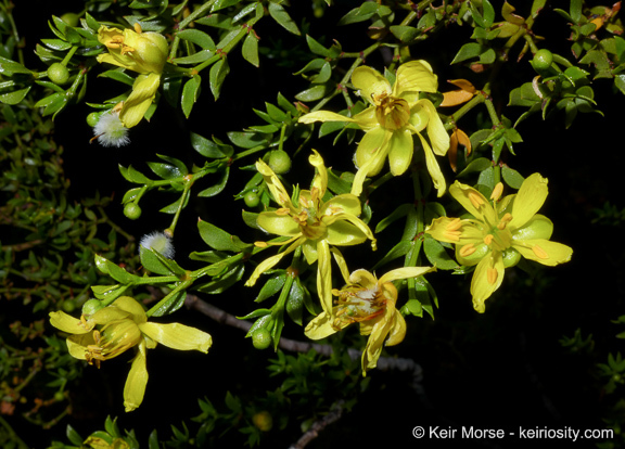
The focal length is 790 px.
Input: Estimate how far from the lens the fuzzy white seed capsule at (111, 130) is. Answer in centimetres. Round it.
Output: 11
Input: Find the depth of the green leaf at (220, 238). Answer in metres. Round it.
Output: 0.11
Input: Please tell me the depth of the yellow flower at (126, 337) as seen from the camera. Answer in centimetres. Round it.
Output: 11
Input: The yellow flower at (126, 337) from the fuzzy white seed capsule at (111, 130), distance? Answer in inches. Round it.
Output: 1
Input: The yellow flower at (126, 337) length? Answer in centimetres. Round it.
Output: 2
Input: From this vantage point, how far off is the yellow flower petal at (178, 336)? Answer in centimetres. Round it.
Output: 11
